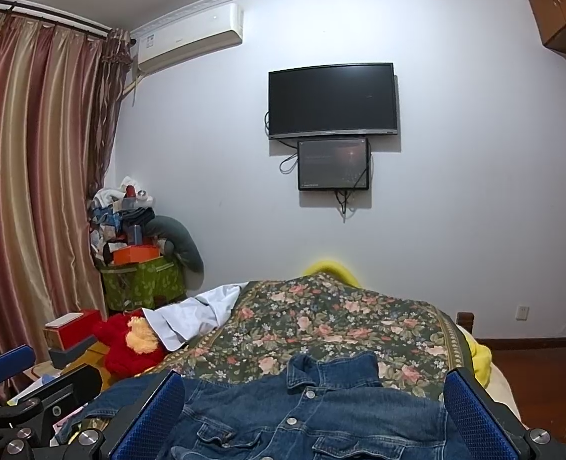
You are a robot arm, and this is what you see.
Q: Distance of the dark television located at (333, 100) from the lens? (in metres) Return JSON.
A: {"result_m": 1.653}
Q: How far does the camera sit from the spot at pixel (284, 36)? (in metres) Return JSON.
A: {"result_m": 1.749}
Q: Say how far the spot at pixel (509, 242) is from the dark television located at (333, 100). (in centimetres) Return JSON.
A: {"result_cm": 132.9}
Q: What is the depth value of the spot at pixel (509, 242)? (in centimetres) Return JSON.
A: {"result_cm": 147.6}
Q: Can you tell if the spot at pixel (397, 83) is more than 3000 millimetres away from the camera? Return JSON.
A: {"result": false}
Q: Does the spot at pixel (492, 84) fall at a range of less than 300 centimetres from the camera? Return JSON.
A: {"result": true}
